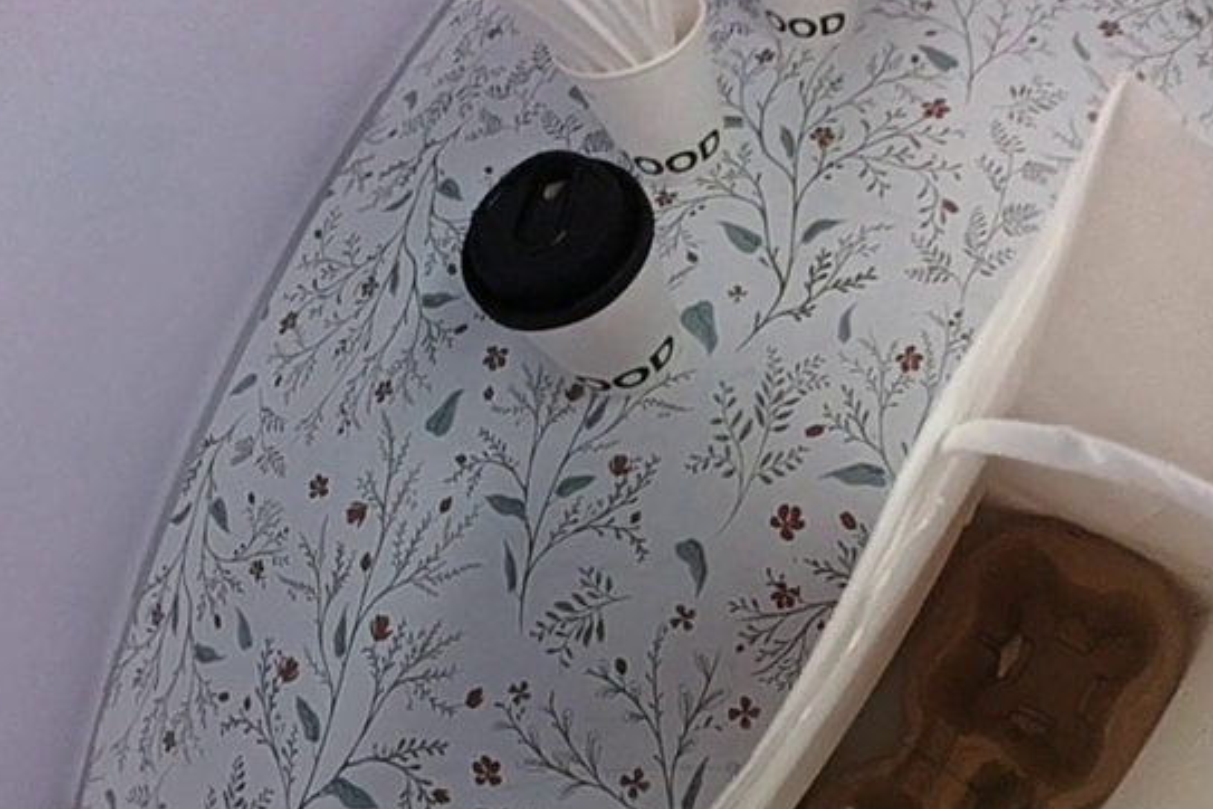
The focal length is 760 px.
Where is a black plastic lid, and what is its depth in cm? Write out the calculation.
Pixel: (561, 233)
Endpoints: (485, 311), (624, 172)
Apparent span = sqrt((624 - 485)^2 + (311 - 172)^2) = 197 px
Actual span: about 8.5 cm
Depth = focal length * actual span / apparent span = 760 * 8.5 / 197 = 32.8 cm
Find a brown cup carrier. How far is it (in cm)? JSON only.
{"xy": [1042, 658], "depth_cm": 28.9}
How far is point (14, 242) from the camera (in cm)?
35.8
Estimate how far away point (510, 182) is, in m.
0.322
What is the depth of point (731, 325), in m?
0.405
